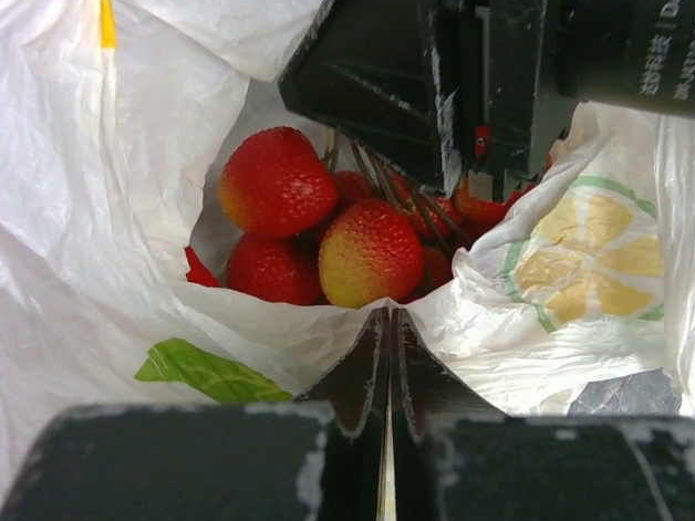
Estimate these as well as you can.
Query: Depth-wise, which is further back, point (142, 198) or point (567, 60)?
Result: Point (142, 198).
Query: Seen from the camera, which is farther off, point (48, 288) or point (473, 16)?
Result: Point (48, 288).
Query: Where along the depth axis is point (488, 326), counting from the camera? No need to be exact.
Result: 16 centimeters.
